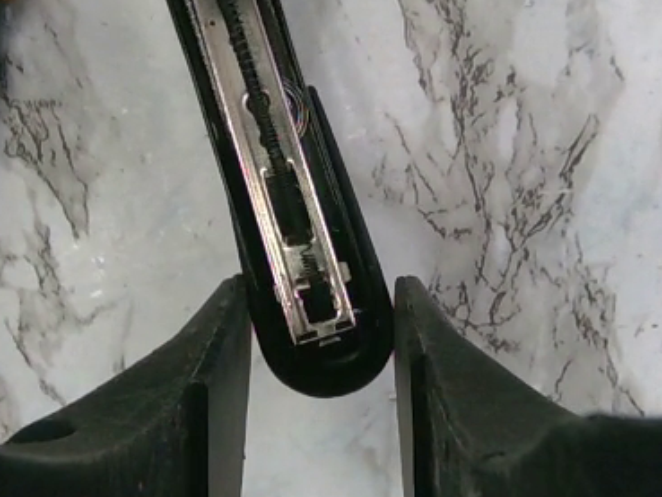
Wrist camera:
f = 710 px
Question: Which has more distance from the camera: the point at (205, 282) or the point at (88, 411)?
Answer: The point at (205, 282).

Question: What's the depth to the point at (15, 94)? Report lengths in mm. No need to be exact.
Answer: 190 millimetres.

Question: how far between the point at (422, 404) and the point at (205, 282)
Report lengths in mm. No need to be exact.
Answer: 138 millimetres.

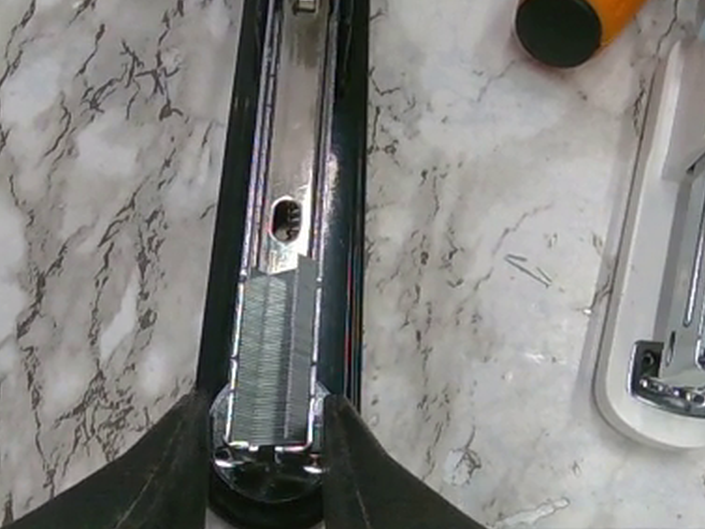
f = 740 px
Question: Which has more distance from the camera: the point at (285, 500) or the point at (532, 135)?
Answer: The point at (532, 135).

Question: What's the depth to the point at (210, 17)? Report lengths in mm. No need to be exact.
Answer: 196 millimetres.

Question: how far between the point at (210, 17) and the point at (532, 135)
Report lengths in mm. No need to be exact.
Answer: 89 millimetres.

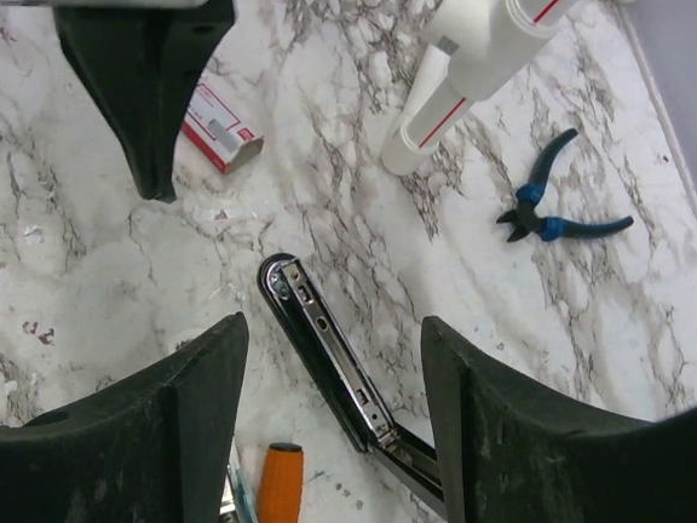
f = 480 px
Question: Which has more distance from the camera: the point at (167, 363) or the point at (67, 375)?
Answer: The point at (67, 375).

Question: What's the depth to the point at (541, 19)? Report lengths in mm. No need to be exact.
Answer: 228 millimetres.

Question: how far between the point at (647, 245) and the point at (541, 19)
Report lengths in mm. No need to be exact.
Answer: 339 millimetres.

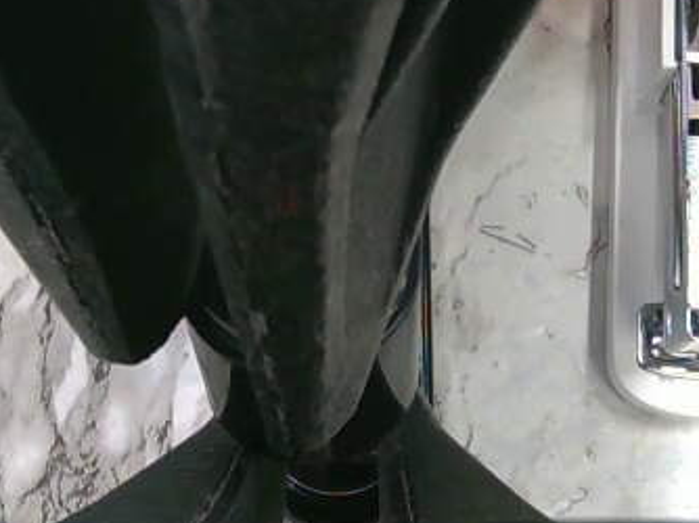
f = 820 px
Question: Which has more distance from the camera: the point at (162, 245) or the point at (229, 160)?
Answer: The point at (162, 245).

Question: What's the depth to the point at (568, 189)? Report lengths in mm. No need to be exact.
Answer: 177 millimetres.

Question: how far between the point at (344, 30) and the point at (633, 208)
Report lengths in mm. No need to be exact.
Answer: 138 millimetres.

